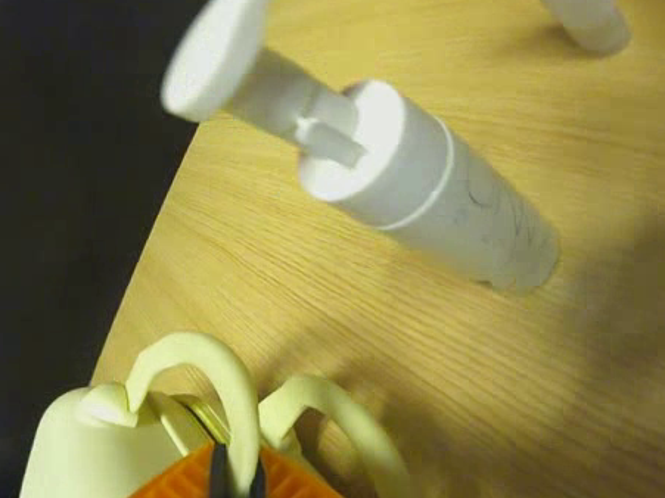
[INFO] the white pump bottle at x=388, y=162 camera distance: 12.6 cm.
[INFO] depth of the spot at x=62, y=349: 51.6 cm.
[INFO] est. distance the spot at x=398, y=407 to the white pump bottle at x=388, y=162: 17.1 cm.
